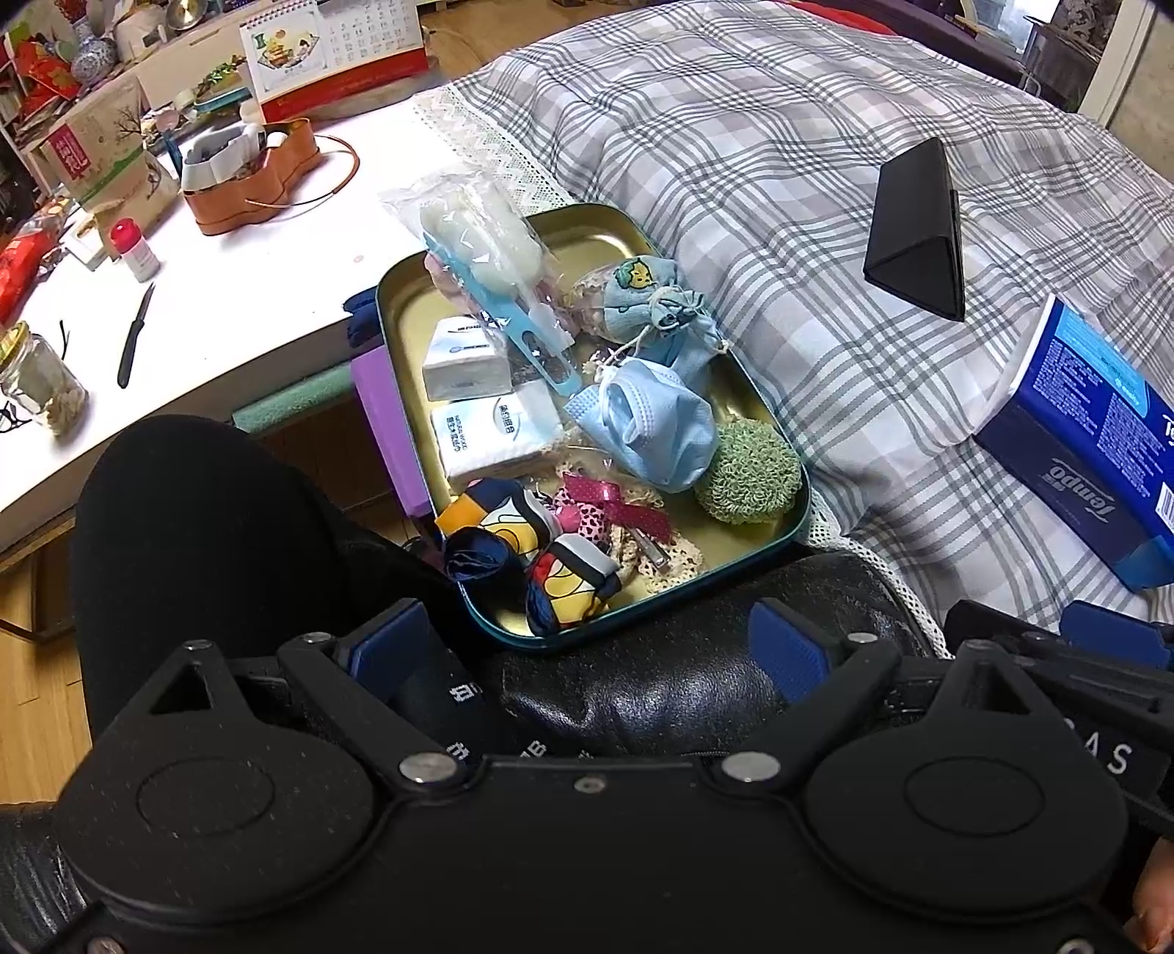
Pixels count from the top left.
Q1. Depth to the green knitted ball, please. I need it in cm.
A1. 27.9

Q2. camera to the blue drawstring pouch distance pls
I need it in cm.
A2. 28.8

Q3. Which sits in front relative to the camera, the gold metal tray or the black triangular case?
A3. black triangular case

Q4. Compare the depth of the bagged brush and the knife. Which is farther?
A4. knife

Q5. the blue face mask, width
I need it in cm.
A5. 7.0

